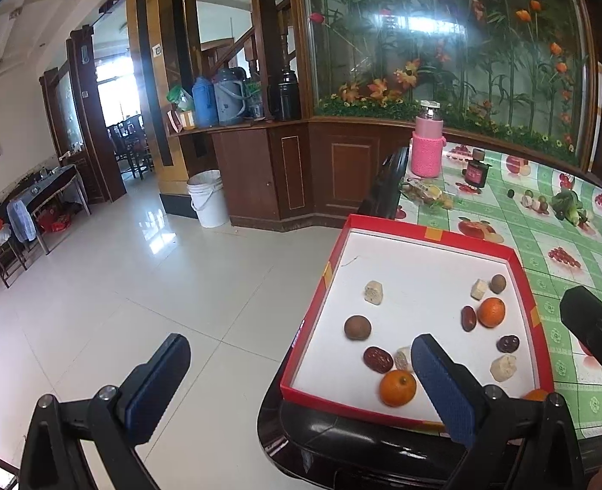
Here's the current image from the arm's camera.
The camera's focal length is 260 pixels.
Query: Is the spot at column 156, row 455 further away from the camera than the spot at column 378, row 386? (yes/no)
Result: yes
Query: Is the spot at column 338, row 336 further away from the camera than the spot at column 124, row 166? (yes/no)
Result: no
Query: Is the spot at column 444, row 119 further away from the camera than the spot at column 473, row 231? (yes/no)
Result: yes
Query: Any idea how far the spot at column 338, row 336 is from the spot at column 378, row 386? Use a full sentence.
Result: A string stretched from the spot at column 338, row 336 to the spot at column 378, row 386 would measure 6.2cm.
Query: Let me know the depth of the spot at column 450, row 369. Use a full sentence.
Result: The spot at column 450, row 369 is at a depth of 7.5cm.
